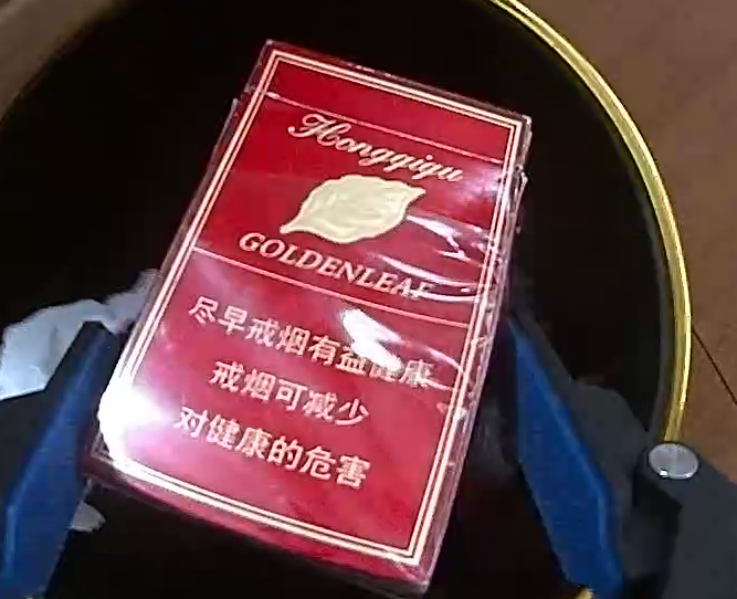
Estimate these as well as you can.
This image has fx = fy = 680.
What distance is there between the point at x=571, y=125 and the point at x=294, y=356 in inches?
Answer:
4.5
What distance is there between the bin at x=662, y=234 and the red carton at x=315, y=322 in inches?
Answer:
4.3
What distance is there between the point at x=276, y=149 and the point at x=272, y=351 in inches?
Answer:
1.5
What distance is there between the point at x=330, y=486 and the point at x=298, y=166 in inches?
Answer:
2.2
